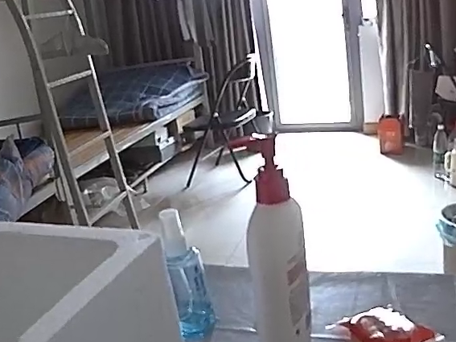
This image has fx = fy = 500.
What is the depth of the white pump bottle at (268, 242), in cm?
40.0
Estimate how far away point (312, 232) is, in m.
2.38
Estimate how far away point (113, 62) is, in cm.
397.9
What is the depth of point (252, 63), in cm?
297.9
